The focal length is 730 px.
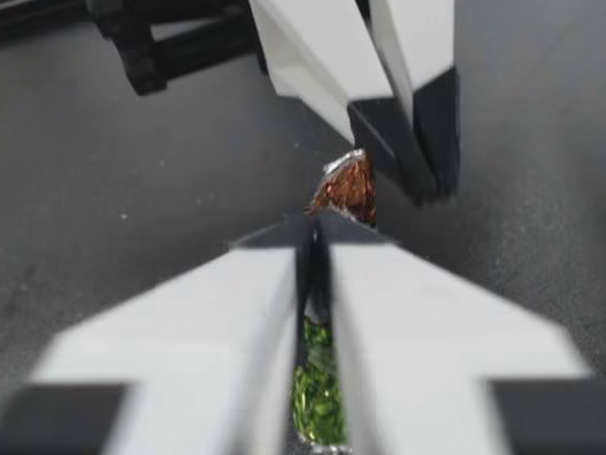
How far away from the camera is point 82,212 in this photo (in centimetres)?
44.4

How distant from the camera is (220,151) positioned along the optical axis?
1.474 feet

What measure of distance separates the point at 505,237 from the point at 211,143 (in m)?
0.190

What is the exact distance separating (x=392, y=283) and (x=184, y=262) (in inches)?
12.98

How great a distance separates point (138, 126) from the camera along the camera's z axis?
0.481 metres

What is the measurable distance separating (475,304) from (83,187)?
0.414 m

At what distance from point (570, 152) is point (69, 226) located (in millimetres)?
289

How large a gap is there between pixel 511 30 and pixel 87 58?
0.300 metres

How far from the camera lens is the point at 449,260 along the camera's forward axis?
0.366m

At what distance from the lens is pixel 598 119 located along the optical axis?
399 millimetres

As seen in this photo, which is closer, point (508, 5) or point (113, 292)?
point (113, 292)

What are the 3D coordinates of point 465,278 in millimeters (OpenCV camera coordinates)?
(79, 25, 359)

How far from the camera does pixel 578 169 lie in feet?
1.252

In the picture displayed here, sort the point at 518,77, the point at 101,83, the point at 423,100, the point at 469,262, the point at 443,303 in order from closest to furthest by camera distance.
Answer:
the point at 443,303, the point at 423,100, the point at 469,262, the point at 518,77, the point at 101,83

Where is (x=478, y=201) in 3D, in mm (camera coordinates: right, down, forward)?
(92, -14, 383)

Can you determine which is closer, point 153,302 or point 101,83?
point 153,302

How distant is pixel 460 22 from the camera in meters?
0.471

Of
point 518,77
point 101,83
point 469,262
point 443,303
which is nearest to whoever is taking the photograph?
point 443,303

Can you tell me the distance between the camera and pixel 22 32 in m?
0.585

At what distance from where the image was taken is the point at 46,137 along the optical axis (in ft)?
1.626

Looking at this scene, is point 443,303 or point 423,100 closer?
point 443,303

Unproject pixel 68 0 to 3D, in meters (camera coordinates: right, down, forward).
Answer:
(-0.190, -0.183, 0.593)

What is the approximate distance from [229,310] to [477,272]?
297 mm
